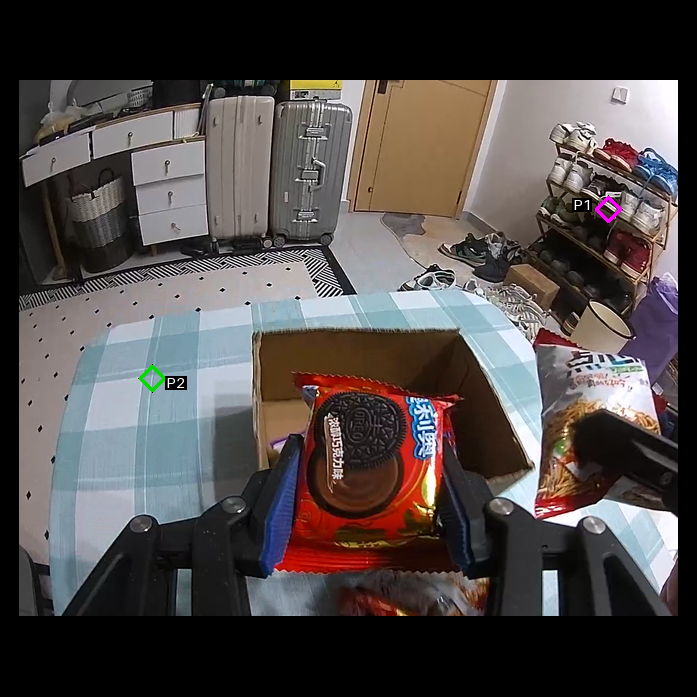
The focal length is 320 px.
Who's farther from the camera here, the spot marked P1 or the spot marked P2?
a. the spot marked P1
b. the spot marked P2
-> a.
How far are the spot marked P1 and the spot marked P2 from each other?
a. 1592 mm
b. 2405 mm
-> a.
